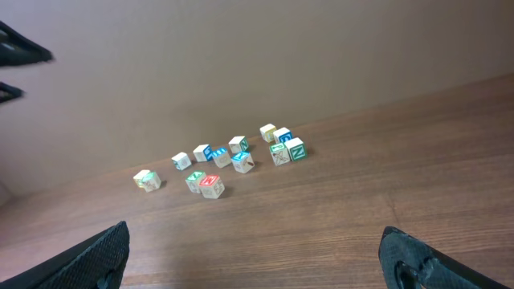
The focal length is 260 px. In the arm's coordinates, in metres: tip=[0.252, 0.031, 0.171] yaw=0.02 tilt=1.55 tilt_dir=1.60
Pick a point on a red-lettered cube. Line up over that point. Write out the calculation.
Red-lettered cube: pixel (210, 185)
Going straight down, the gripper lands: below the image
Error right in the image ≈ -0.133 m
Error up in the image ≈ 0.306 m
Image right, in the arm's axes = (cos(yaw), sin(yaw)) = (cos(0.02), sin(0.02)) = (1.000, 0.020)
Image up, in the arm's axes = (-sin(yaw), cos(yaw)) = (-0.020, 1.000)
Move = error right * image right + error up * image up = -0.133 * (1.000, 0.020) + 0.306 * (-0.020, 1.000) = (-0.139, 0.303) m
Goal = tip + move = (0.252, 0.031) + (-0.139, 0.303) = (0.113, 0.334) m
Length of the move = sqrt((-0.139)^2 + 0.303^2) = 0.333 m
Already lined up (within 0.02 m)? 0.333 >= 0.02, so no
